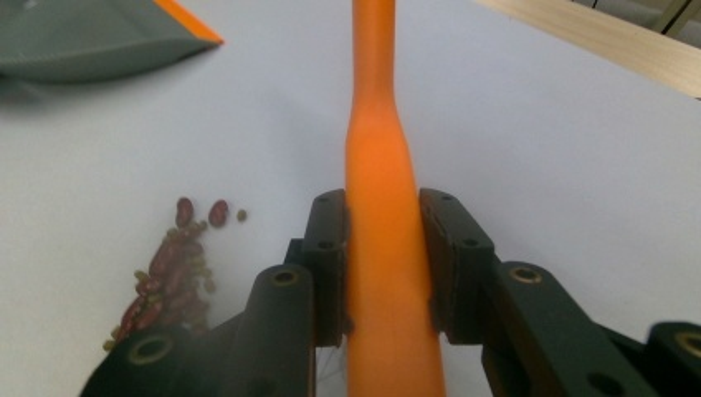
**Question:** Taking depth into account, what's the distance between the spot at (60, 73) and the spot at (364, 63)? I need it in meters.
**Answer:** It comes to 0.228 meters.

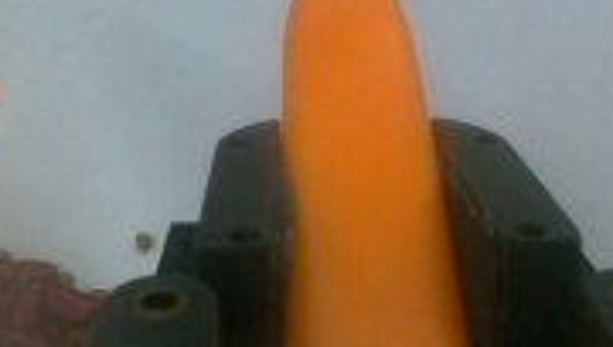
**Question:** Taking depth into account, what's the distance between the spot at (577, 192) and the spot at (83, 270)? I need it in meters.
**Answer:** It comes to 0.122 meters.

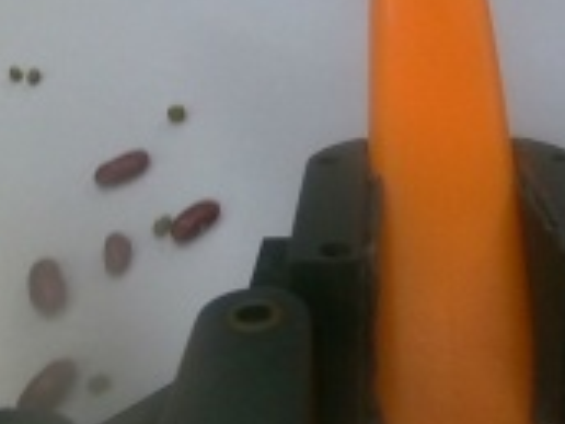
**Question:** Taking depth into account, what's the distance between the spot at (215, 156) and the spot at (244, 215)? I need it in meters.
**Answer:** It comes to 0.024 meters.

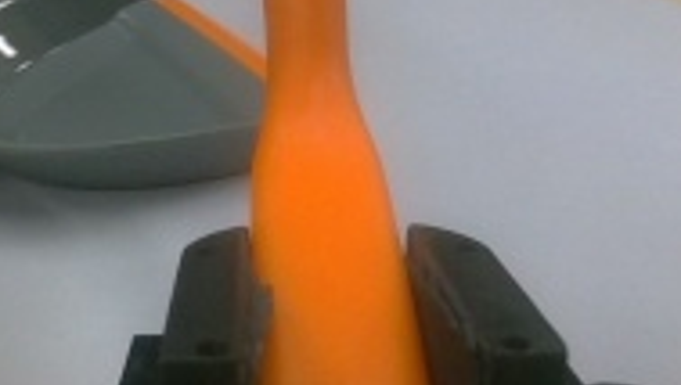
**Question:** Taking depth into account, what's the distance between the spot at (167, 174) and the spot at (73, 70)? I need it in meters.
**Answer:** It comes to 0.120 meters.

